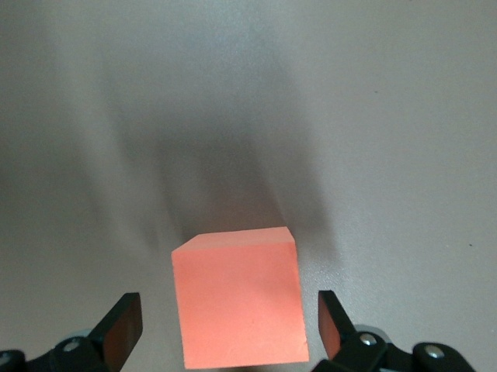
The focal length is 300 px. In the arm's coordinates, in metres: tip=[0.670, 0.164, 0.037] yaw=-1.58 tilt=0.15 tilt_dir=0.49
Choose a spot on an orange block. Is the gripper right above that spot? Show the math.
Orange block: at (240, 296)
Going straight down, the gripper lands at: (230, 296)
Offset right in the image ≈ 0.008 m
Offset up in the image ≈ 0.006 m
Image right, in the arm's axes = (cos(yaw), sin(yaw)) = (cos(-1.58), sin(-1.58)) = (-0.009, -1.000)
Image up, in the arm's axes = (-sin(yaw), cos(yaw)) = (1.000, -0.009)
Move = offset right × image right + offset up × image up = 0.008 × (-0.009, -1.000) + 0.006 × (1.000, -0.009) = (0.006, -0.008) m
New position = tip + move = (0.670, 0.164) + (0.006, -0.008) = (0.676, 0.156) m
Length of the move = √(0.006² + (-0.008)²) = 0.010 m
Lined up (within 0.02 m)? 0.010 < 0.02, so yes
